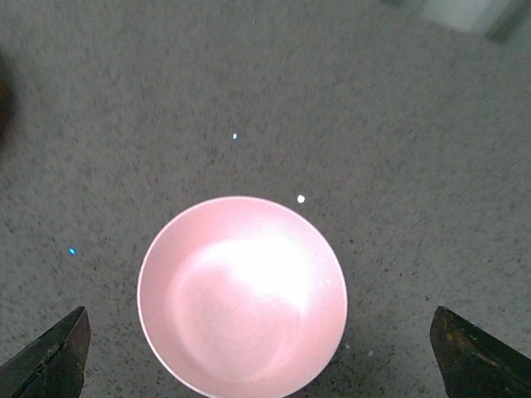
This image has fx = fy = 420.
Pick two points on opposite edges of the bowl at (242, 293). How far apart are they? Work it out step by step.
Actual size ≈ 12.0 cm
Edges: (137, 300), (346, 300)
Size in pixels = 346 - 137 = 209 px
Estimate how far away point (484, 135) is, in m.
0.343
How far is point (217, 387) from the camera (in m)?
0.231
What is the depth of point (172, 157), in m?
0.319
